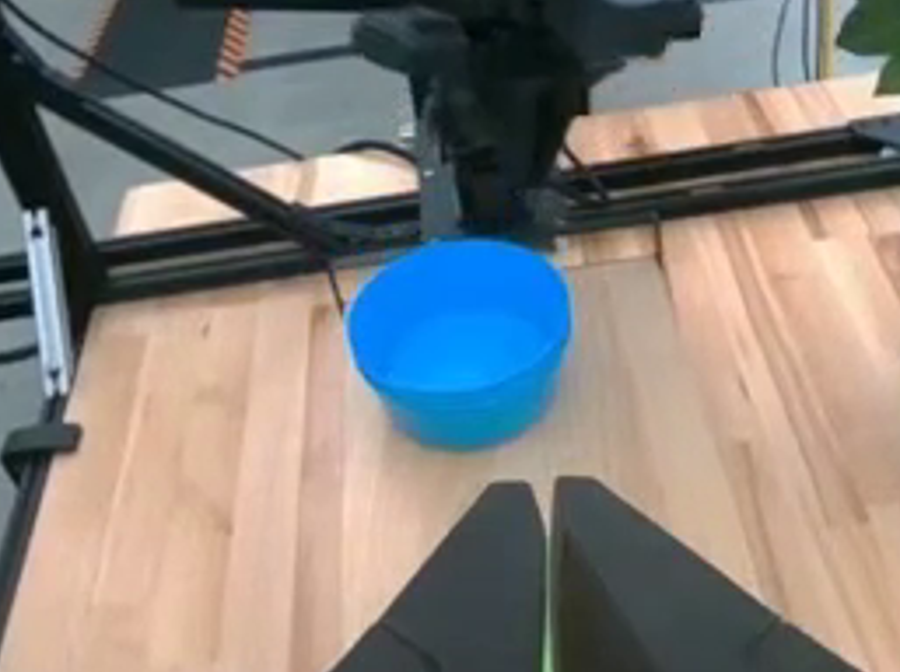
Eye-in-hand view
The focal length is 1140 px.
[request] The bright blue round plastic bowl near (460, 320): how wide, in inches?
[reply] 5
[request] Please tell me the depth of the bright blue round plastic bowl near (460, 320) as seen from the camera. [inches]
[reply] 25
